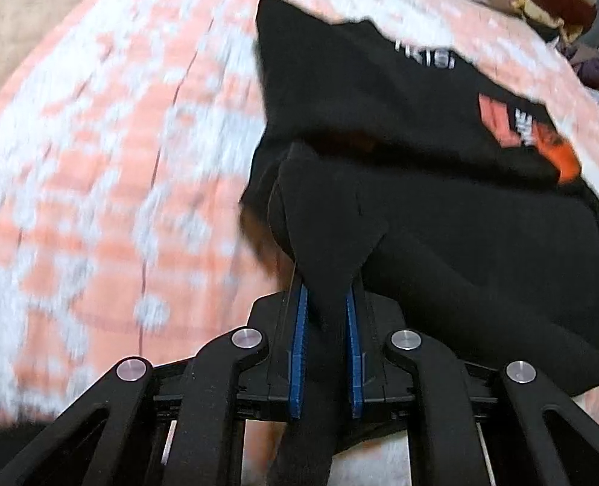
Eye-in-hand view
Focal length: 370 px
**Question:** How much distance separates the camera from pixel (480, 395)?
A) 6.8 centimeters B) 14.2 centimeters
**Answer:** A)

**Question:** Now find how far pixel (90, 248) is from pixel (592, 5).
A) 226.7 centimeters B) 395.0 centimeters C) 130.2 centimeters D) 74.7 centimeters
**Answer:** A)

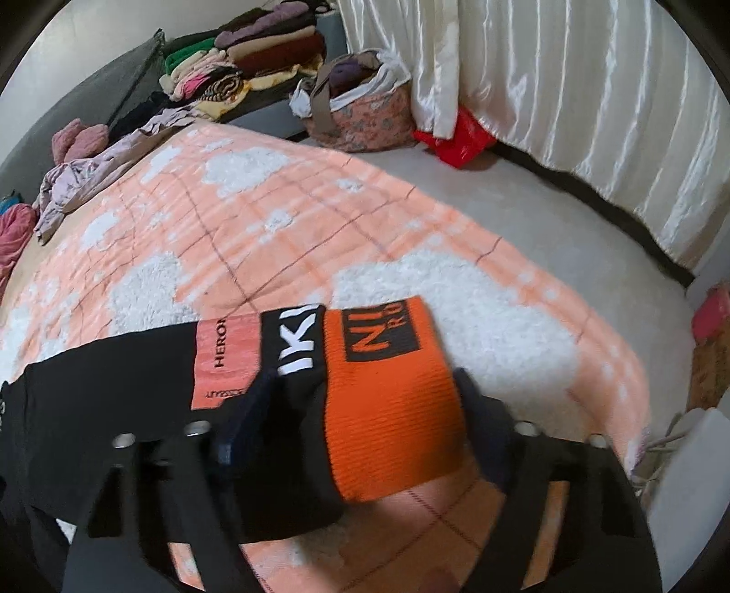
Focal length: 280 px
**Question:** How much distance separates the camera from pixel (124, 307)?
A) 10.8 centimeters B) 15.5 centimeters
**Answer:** B)

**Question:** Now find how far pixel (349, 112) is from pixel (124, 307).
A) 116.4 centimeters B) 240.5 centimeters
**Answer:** A)

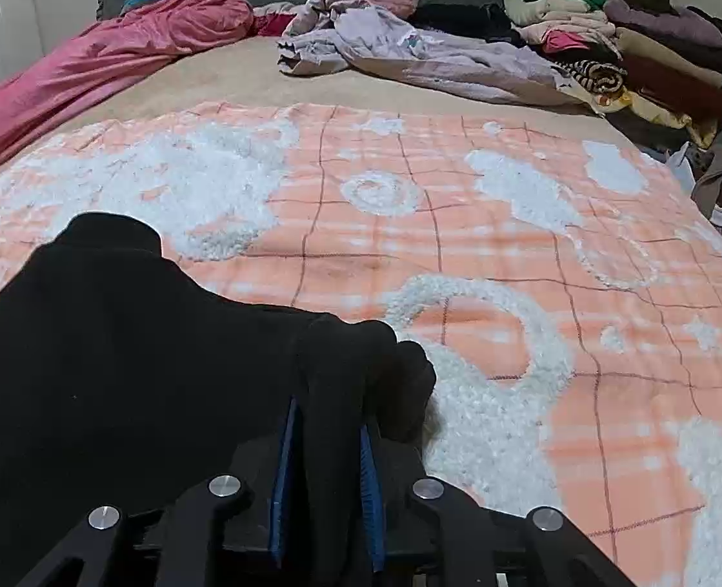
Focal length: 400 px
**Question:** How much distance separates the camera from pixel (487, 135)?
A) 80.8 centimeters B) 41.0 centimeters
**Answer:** B)

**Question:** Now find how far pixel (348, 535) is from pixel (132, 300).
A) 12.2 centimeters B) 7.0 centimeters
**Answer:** A)

